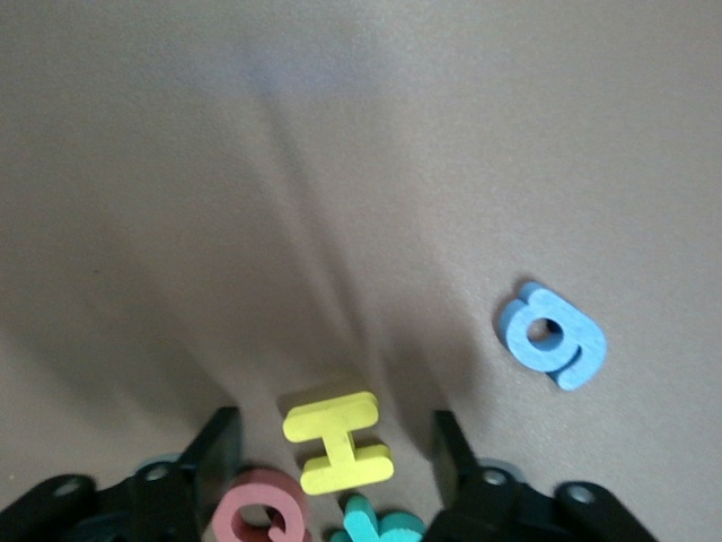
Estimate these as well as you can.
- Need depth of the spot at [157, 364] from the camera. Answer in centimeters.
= 14.6
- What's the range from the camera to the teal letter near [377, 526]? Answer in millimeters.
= 152
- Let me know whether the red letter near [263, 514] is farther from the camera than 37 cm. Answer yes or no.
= no
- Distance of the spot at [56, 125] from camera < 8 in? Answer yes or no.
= yes
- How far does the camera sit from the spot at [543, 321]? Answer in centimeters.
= 14.0
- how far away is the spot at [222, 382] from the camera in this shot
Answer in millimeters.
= 147
